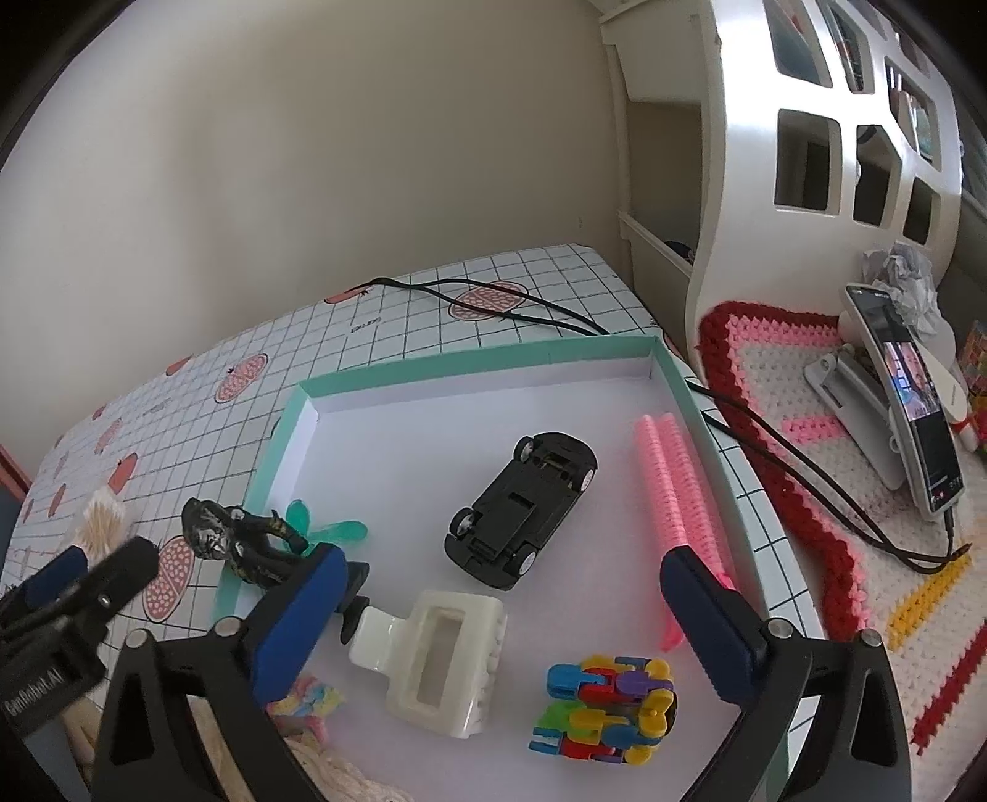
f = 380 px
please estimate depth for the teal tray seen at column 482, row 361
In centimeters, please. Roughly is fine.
About 22 centimeters.
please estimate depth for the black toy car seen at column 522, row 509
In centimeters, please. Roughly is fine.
About 14 centimeters.
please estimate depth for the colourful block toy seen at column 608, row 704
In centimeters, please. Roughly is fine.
About 9 centimeters.
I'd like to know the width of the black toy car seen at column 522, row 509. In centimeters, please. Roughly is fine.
Approximately 3 centimeters.
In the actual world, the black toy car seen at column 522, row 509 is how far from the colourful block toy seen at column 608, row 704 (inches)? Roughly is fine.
Roughly 3 inches in a straight line.
